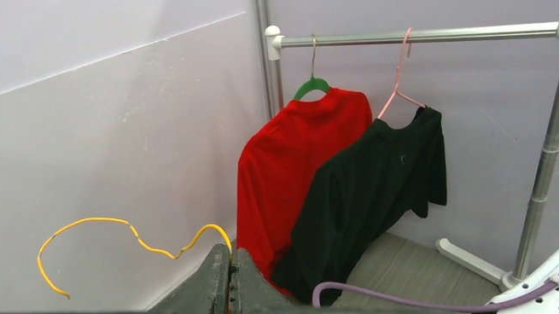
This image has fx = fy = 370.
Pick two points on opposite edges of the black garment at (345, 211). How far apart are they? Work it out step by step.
Actual size ≈ 46.1 cm
Edge pixels: (278, 263), (442, 137)
Size in pixels = √((442 - 278)² + (263 - 137)²) = 207 px
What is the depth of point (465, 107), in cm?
74.4
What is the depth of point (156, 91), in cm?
80.4
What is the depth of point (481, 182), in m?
0.801
